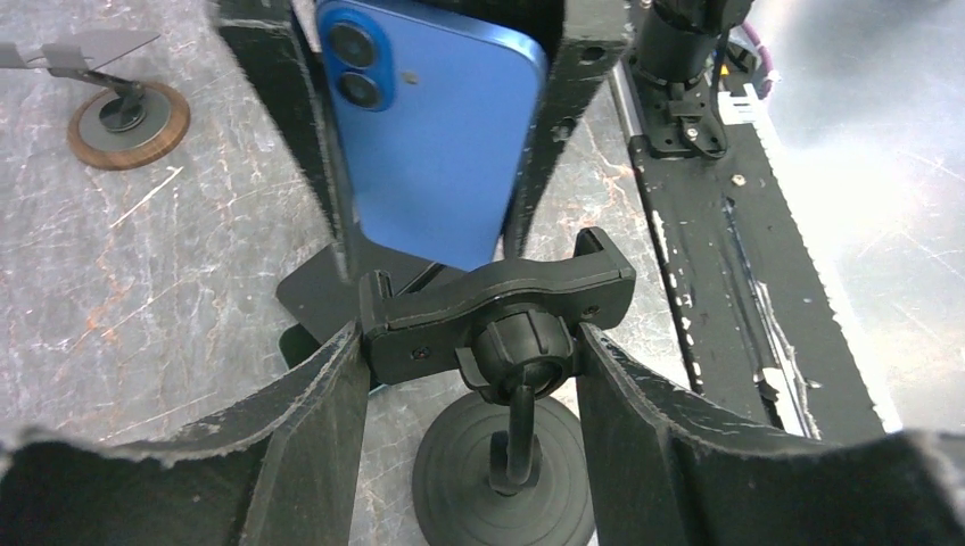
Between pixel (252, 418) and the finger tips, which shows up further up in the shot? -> The finger tips
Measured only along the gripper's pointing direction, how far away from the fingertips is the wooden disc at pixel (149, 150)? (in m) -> 0.248 m
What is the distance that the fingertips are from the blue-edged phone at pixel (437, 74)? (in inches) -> 3.2 in
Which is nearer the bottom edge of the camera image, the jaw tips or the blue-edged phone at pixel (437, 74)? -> The jaw tips
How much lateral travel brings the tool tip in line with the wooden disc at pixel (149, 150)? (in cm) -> Left: 27.1 cm
